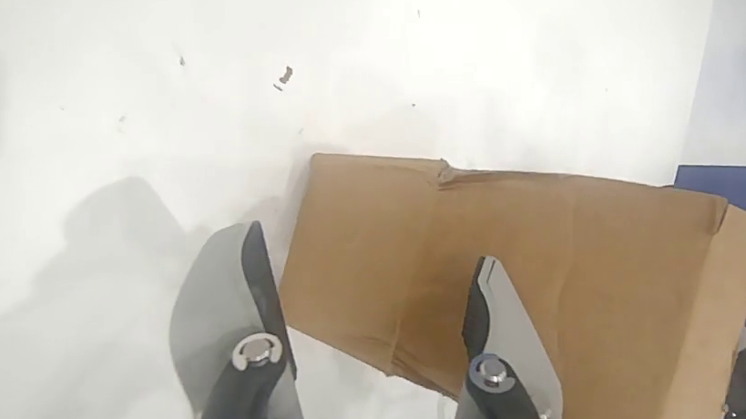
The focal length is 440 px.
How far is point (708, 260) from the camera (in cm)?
11.9
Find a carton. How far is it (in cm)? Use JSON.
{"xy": [597, 299], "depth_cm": 12.7}
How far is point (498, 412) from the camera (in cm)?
8.3
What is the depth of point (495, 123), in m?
0.291
